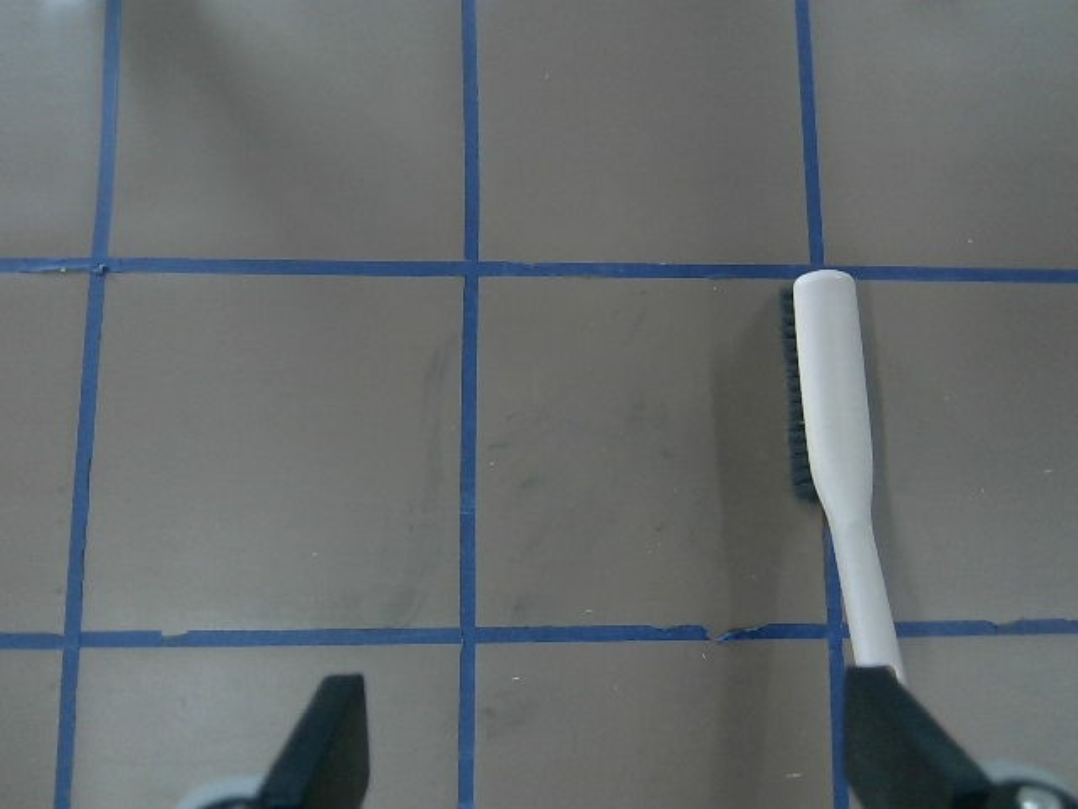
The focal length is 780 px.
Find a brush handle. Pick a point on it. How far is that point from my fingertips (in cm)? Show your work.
Where the fingertips would meet: pixel (601, 692), depth ~ 16.0 cm
Brush handle: pixel (826, 295), depth ~ 47.9 cm
Ahead = object depth - fingertip depth = 47.9 - 16.0 = 31.9 cm
Right of the fingertips ~ 16.0 cm
Down from the fingertips ~ -12.4 cm
Total distance = sqrt(ahead**2 + right**2 + down**2) = sqrt(31.9**2 + 16.0**2 + (-12.4)**2) = 37.8 cm
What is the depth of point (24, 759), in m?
0.474
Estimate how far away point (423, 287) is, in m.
0.520
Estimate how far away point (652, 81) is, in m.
0.542
